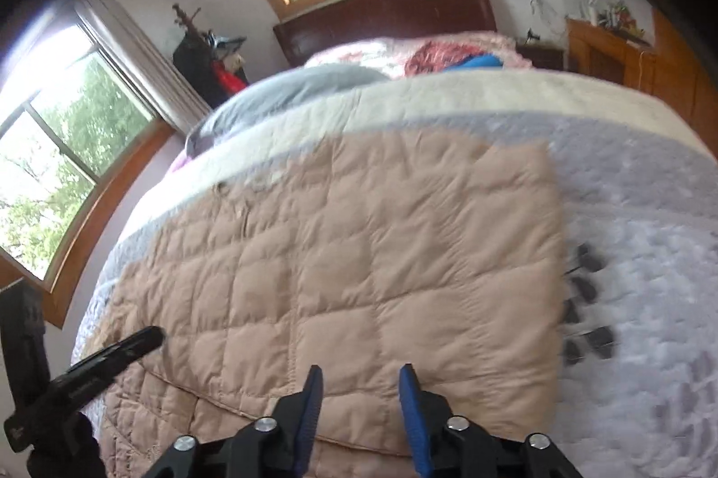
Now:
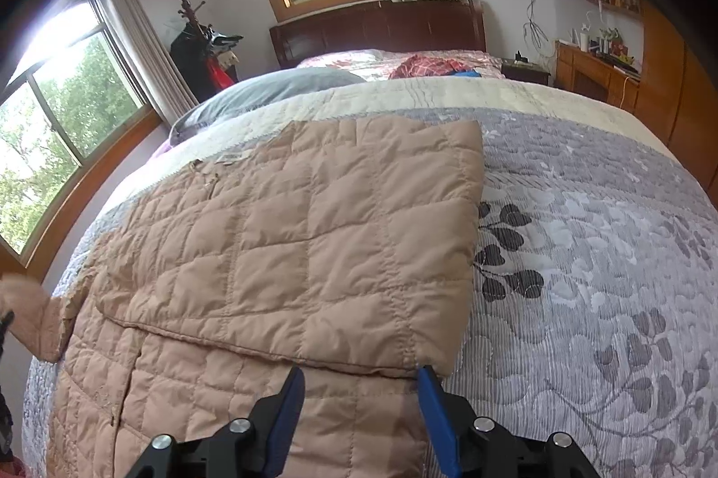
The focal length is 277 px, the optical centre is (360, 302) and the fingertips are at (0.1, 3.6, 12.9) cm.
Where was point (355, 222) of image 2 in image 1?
[432, 286]
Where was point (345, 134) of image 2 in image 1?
[393, 154]
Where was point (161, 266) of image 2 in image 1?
[202, 323]
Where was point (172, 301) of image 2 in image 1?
[224, 371]
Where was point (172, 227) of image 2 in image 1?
[208, 274]
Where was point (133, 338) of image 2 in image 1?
[180, 400]
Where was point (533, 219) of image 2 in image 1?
[606, 262]
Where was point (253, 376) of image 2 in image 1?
[335, 463]
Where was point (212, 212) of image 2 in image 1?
[255, 264]
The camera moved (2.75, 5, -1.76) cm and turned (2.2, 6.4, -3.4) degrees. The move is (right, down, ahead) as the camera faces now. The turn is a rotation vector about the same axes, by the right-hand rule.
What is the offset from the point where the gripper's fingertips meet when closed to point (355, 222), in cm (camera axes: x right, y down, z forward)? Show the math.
Match in image 1: (432, 286)
Lens distortion: small
Corrected for the turn = (432, 286) rotated by (-2.2, -6.4, 3.4) degrees = (400, 300)
Parallax in y = 300 - 222 = 78 px
Pixels from centre = 300 - 302 = -2 px
Depth = (focal length * move down - pixels from centre * move ahead) / parallax = (277 * 5 - (-2) * (-1.76)) / 78 = (1385 - 3.52) / 78 = 1381.48 / 78 = 17.7 cm
Right of the camera = (x - centre x) * depth / focal length = (355 - 360) * 17.7 / 277 = -0.3 cm
Down from the camera = (y - centre y) * depth / focal length = (222 - 302) * 17.7 / 277 = -5.1 cm
Offset = (right, down, depth) - fingertips = (-0.3, -5.1, 17.7) - (0.1, 3.6, 12.9) = (-0.4, -8.7, 4.8) cm
Between the fingers? no
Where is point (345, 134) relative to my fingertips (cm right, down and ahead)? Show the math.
Match in image 1: (393, 154)
Lens distortion: too large to triangulate
Estimated depth ≈ 24.7 cm
Right of the camera ≈ -1.5 cm
Down from the camera ≈ -17.2 cm
Offset = (right, down, depth) - fingertips = (-1.5, -17.2, 24.7) - (0.1, 3.6, 12.9) = (-1.6, -20.8, 11.8) cm
Between the fingers? no
